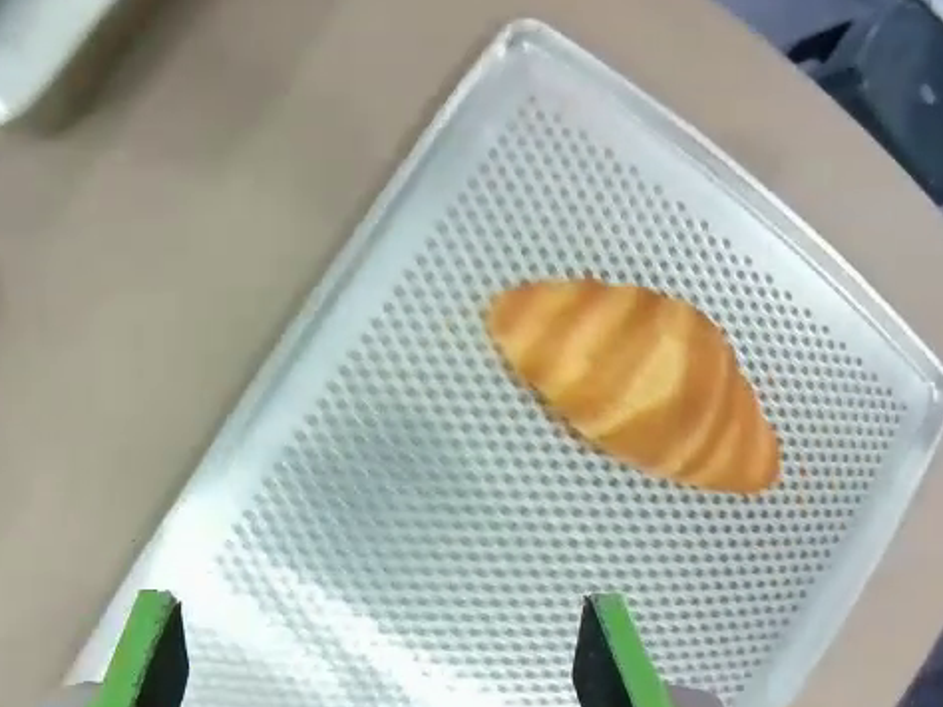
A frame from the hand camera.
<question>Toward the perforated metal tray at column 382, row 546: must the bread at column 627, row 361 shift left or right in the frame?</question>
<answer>Left</answer>
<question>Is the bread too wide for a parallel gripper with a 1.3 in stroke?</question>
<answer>Yes</answer>
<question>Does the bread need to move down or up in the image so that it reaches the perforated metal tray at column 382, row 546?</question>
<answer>Down</answer>
